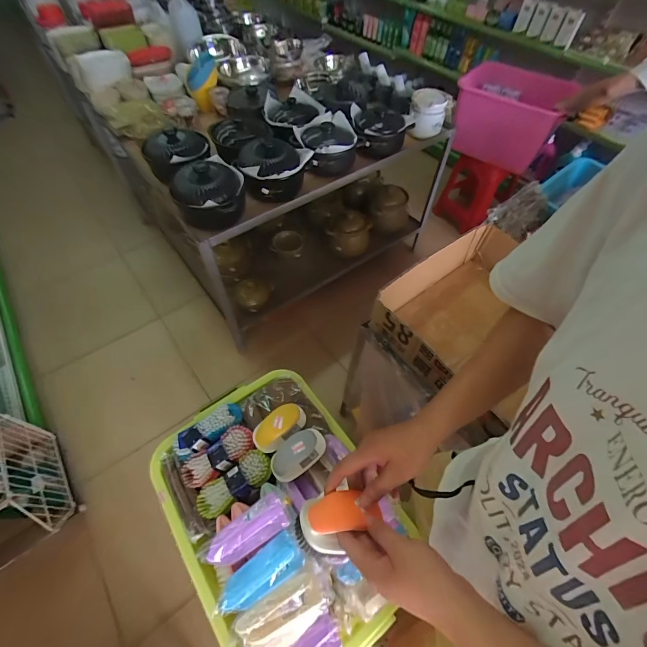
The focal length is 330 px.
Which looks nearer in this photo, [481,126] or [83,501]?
[83,501]

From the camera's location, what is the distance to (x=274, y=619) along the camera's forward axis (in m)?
0.495

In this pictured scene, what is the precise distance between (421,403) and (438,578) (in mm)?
510

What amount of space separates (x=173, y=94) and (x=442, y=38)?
1.495 meters

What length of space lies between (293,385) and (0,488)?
966mm

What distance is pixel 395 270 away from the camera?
196.3 cm

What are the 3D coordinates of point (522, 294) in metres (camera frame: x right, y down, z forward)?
(0.251, -0.036, 0.417)

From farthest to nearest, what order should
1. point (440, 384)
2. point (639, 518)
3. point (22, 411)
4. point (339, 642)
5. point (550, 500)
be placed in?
point (22, 411)
point (440, 384)
point (339, 642)
point (550, 500)
point (639, 518)

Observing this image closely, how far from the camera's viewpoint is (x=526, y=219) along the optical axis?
36.87 inches

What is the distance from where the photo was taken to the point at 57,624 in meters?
1.209

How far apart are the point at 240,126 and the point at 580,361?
1440mm

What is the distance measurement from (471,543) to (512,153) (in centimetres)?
184.2

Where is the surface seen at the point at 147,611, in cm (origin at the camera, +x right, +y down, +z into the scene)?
(-57.6, 94.2, 108.0)

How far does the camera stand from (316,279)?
5.572 ft

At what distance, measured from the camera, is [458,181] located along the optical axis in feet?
7.013

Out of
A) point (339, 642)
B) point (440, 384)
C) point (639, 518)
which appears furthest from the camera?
point (440, 384)

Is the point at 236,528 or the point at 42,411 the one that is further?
the point at 42,411

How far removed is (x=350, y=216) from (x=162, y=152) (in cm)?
86.6

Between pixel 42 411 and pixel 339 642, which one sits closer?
pixel 339 642

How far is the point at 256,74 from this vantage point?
1609 mm

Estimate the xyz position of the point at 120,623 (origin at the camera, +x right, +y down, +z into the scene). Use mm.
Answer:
(-639, 944, 1038)

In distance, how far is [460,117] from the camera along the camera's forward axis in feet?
4.722

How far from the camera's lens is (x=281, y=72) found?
1.619 m
